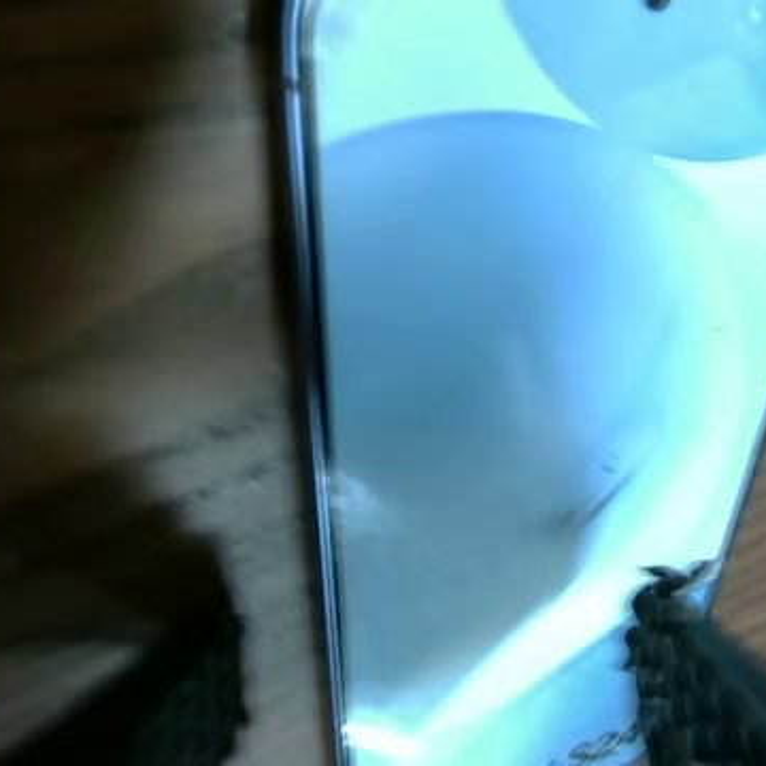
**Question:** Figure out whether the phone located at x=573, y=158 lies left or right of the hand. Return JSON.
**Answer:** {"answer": "right"}

